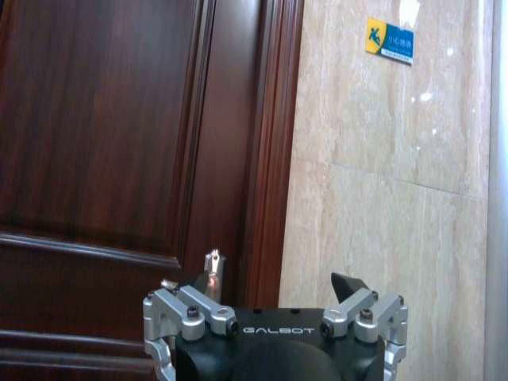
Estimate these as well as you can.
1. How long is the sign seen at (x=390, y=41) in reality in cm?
Around 11.3 cm.
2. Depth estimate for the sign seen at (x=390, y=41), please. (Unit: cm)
Around 57.6 cm.
